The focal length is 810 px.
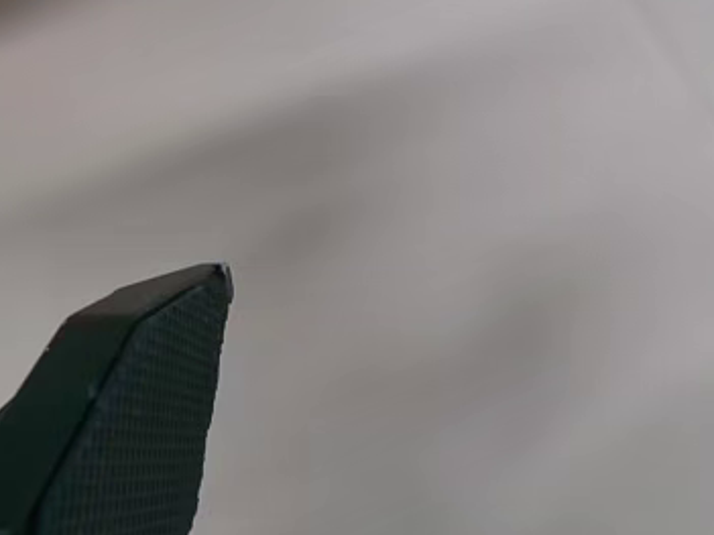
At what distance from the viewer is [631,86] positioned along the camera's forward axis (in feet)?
0.841

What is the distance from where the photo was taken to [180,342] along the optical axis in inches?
3.46

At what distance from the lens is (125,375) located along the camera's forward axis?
0.240ft

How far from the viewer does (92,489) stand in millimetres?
68
